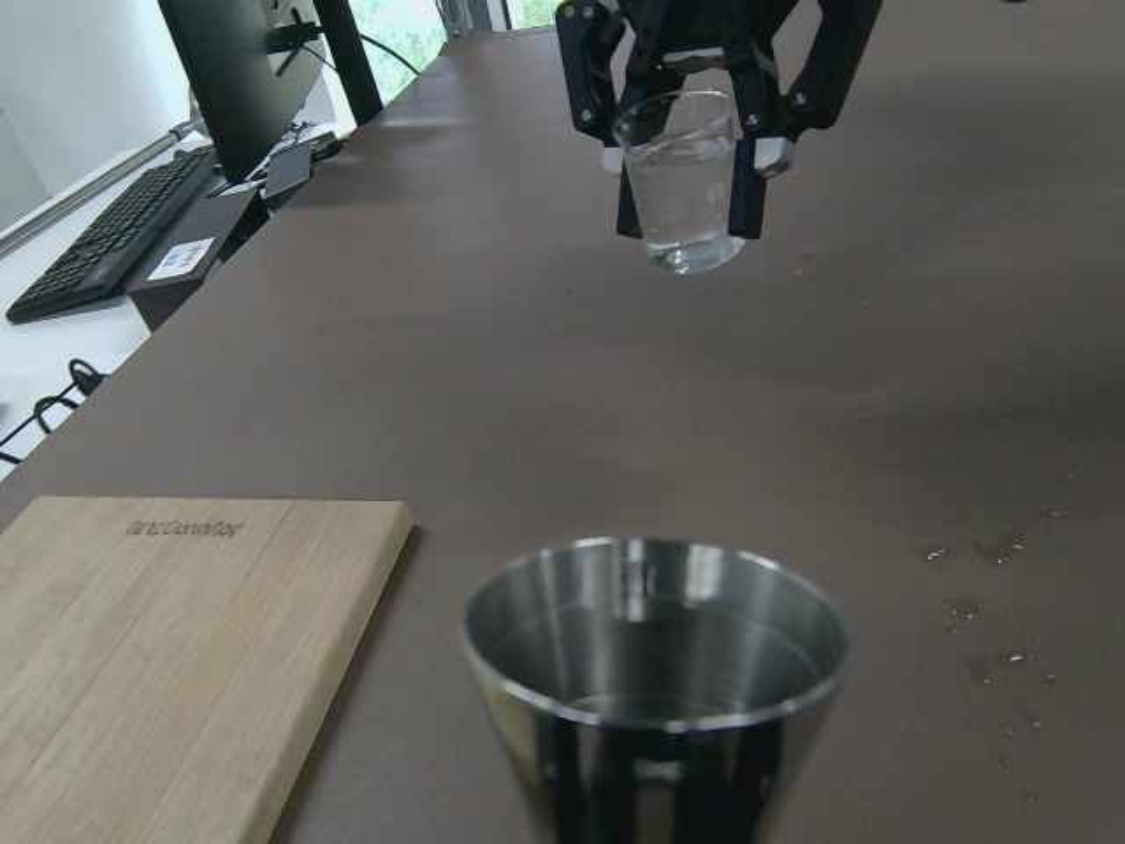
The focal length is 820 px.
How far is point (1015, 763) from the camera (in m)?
0.278
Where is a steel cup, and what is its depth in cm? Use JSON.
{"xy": [658, 676], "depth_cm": 11.9}
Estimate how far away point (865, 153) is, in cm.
67.4
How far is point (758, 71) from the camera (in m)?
0.304
